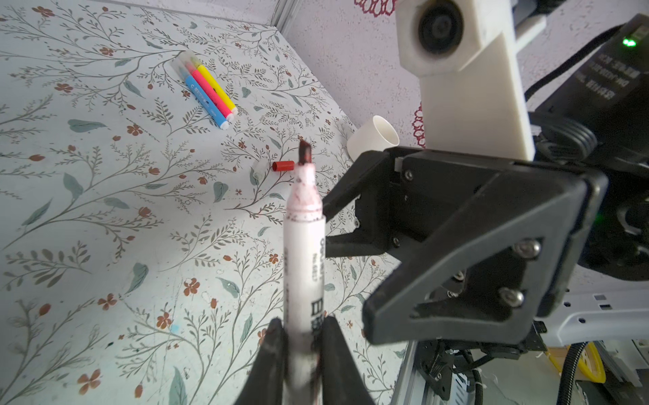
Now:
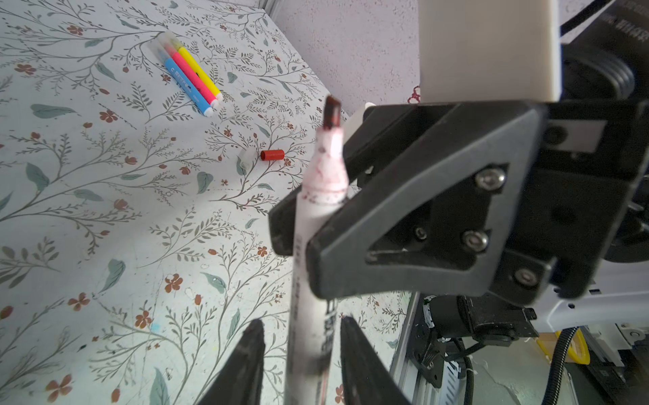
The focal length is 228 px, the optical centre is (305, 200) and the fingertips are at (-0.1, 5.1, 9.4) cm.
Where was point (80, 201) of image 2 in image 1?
[109, 208]
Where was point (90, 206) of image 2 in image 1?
[117, 213]
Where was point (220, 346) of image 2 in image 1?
[233, 348]
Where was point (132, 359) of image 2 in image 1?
[154, 357]
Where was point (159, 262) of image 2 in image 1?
[179, 267]
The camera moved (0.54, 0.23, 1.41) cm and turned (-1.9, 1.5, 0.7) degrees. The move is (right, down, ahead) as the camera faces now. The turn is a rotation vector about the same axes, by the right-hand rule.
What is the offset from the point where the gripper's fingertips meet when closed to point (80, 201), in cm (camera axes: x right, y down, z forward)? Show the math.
Match in image 1: (109, 208)
Lens distortion: small
Without the rotation = (109, 208) rotated by (1.9, -1.5, -0.7) degrees = (99, 203)
Parallax in x = 99 - 80 = 19 px
Pixels from centre = 99 - 305 = -206 px
Depth = (focal length * move right - pixels from centre * move ahead) / parallax = (228 * 0.54 - (-206) * 1.41) / 19 = (123.12 - (-290.46)) / 19 = 413.58 / 19 = 21.8 cm
Right of the camera = (x - centre x) * depth / focal length = (80 - 305) * 21.8 / 228 = -21.5 cm
Down from the camera = (y - centre y) * depth / focal length = (201 - 200) * 21.8 / 228 = 0.1 cm
From the fingertips = (right, down, depth) - fingertips = (-21.5, 0.1, 21.8) - (-0.1, 5.1, 9.4) = (-21.4, -5.0, 12.4) cm
Would the fingertips close on that exact spot? no
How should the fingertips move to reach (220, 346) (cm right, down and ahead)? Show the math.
Match in image 1: (233, 348)
Lens distortion: small
Without the rotation = (233, 348) rotated by (1.9, -1.5, -0.7) degrees = (230, 340)
Parallax in x = 230 - 220 = 10 px
Pixels from centre = 230 - 305 = -75 px
Depth = (focal length * move right - pixels from centre * move ahead) / parallax = (228 * 0.54 - (-75) * 1.41) / 10 = (123.12 - (-105.75)) / 10 = 228.87 / 10 = 22.9 cm
Right of the camera ≈ -8.6 cm
Down from the camera ≈ 13.8 cm
From the fingertips = (right, down, depth) - fingertips = (-8.6, 13.8, 22.9) - (-0.1, 5.1, 9.4) = (-8.5, 8.7, 13.5) cm
Would the fingertips close on that exact spot? no
